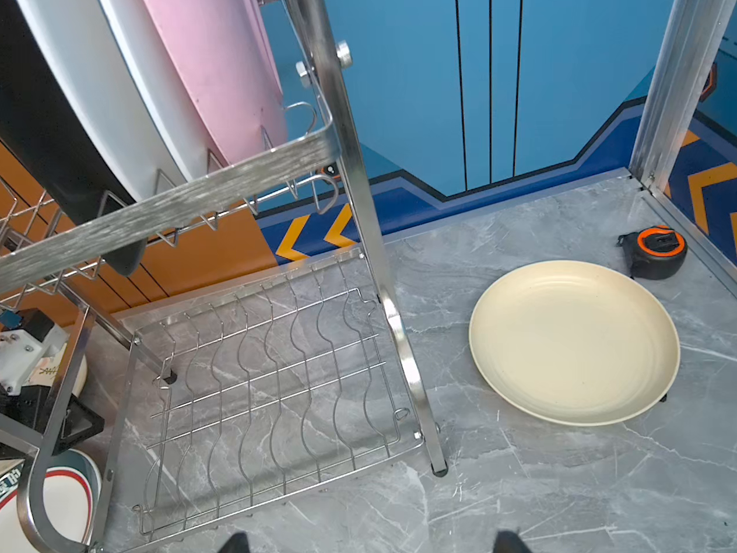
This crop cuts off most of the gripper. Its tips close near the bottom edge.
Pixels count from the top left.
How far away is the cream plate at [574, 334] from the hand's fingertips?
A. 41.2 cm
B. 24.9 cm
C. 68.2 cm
A
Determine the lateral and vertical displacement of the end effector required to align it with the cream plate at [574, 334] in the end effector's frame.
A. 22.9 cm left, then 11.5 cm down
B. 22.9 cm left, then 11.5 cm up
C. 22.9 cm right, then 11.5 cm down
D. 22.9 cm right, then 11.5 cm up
C
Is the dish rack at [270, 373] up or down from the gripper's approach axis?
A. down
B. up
A
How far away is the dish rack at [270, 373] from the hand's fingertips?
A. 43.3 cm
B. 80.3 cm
A
